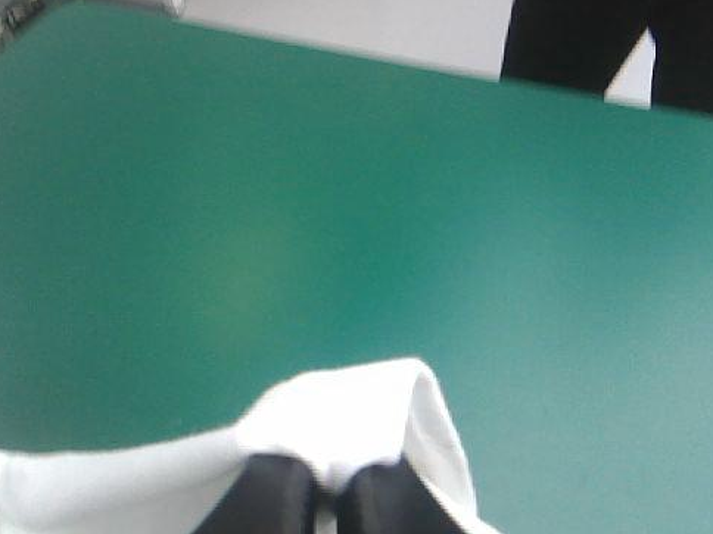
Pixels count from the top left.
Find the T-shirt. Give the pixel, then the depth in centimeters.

(338, 427), 10.9 centimeters

